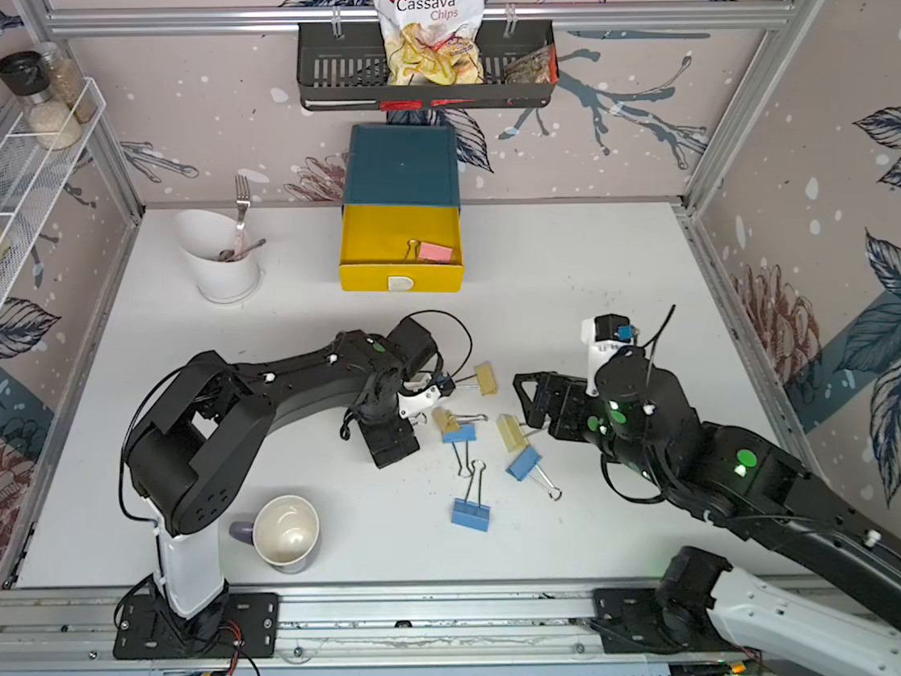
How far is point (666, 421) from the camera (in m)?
0.520
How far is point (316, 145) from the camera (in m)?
1.183
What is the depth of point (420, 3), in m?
0.835
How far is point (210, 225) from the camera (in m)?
1.043
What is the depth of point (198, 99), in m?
1.096
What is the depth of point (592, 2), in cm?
96.7
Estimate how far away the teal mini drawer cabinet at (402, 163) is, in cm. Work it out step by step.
Edge pixels: (345, 163), (458, 163)
Real size ≈ 19.3 cm
Size in the image = 458 − 345 = 113 px
Focal length ≈ 590 px
Depth = focal length × real size / size in the image = 590 × 19.3 / 113 = 100.8 cm
